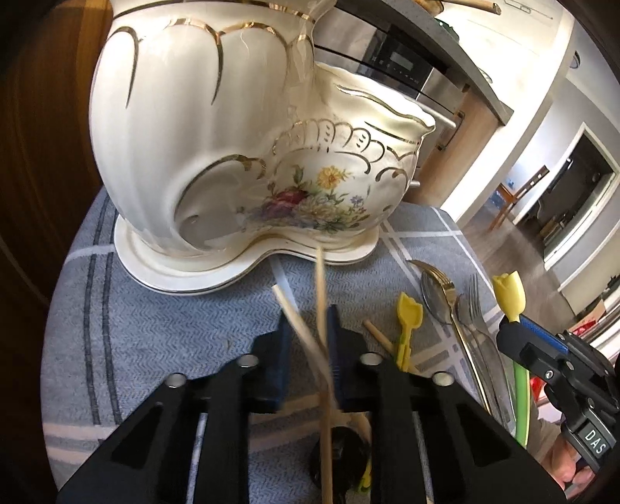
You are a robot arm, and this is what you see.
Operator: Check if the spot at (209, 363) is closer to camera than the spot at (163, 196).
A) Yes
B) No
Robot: B
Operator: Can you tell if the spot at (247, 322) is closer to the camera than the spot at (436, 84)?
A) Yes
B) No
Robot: A
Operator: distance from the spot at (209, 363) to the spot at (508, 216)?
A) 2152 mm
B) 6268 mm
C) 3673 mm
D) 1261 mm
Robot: C
